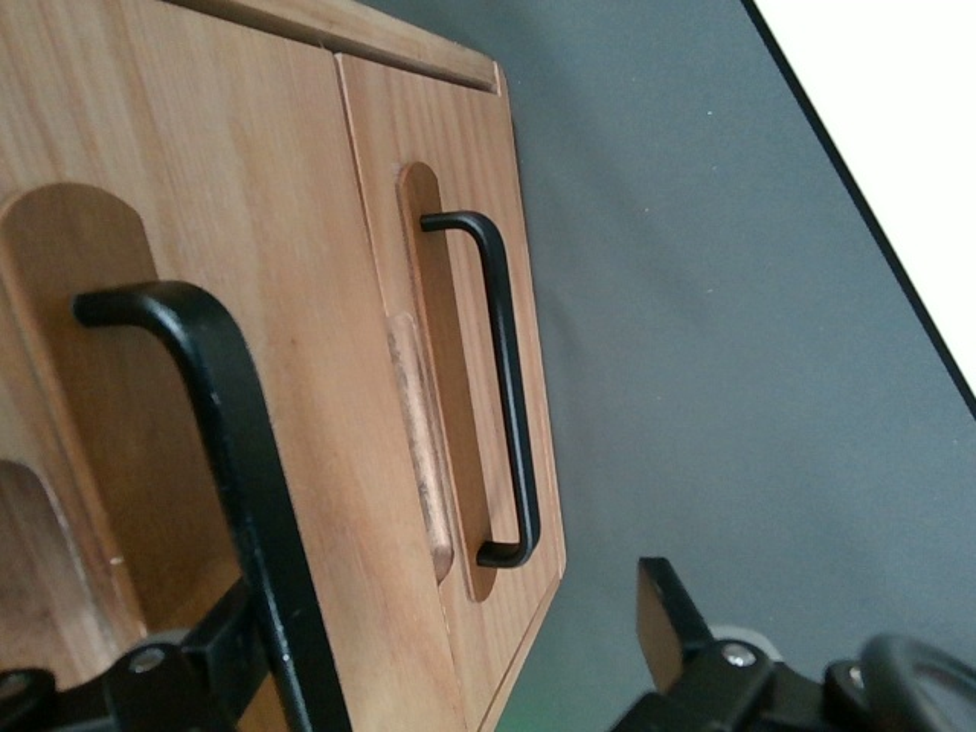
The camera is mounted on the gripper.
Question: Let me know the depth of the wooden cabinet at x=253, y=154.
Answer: About 16.6 cm.

